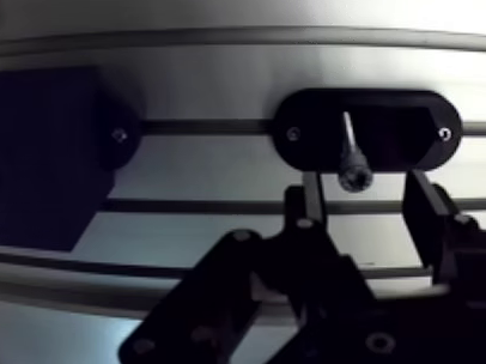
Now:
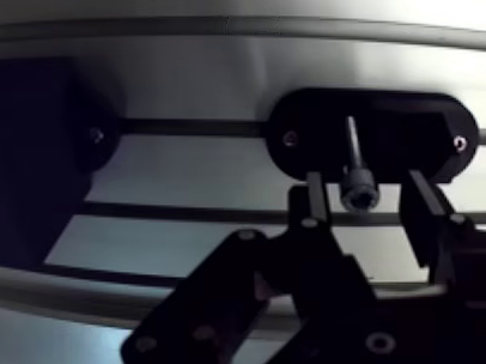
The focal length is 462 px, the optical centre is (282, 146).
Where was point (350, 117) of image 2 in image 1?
[345, 113]
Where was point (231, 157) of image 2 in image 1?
[241, 153]
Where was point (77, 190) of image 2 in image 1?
[100, 188]
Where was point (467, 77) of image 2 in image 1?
[450, 74]
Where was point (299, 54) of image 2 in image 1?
[299, 59]
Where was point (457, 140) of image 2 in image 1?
[443, 131]
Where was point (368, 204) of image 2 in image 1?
[363, 183]
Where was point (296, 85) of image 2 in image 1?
[297, 87]
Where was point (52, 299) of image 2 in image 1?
[73, 295]
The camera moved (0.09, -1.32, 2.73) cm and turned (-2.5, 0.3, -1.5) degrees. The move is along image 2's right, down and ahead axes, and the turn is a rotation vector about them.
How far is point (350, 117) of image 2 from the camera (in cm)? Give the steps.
Same point in image 1: (345, 113)
Lens distortion: small
With the camera's turn undone = (345, 113) rotated by (2.5, -0.3, 1.5) degrees = (344, 94)
Disparity in y = 94 - 117 = -23 px
Pixels from centre = 94 - 146 = -52 px
Depth = (focal length * move down - pixels from centre * move ahead) / disparity = (462 * (-1.32) - (-52) * 2.73) / (-23) = (-609.84 - (-141.96)) / (-23) = -467.88 / (-23) = 20.3 cm
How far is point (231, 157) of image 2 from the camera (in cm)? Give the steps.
Same point in image 1: (241, 153)
Lens distortion: small
With the camera's turn undone = (241, 153) rotated by (2.5, -0.3, 1.5) degrees = (239, 132)
Disparity in y = 132 - 157 = -25 px
Pixels from centre = 132 - 146 = -14 px
Depth = (focal length * move down - pixels from centre * move ahead) / disparity = (462 * (-1.32) - (-14) * 2.73) / (-25) = (-609.84 - (-38.22)) / (-25) = -571.62 / (-25) = 22.9 cm
